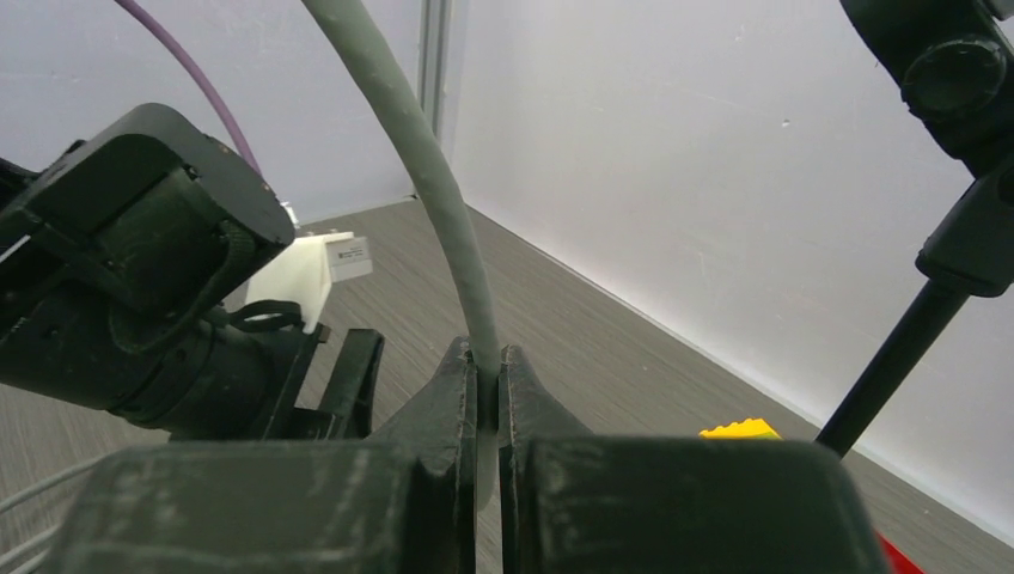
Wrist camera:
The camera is 32.5 cm above the table.
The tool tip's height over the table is 22.9 cm.
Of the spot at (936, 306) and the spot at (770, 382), the spot at (770, 382) is lower.
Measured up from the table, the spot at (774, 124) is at 23.3 cm.
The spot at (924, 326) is 25.2 cm above the table.
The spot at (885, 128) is 25.4 cm above the table.
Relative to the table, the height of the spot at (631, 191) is 11.9 cm.
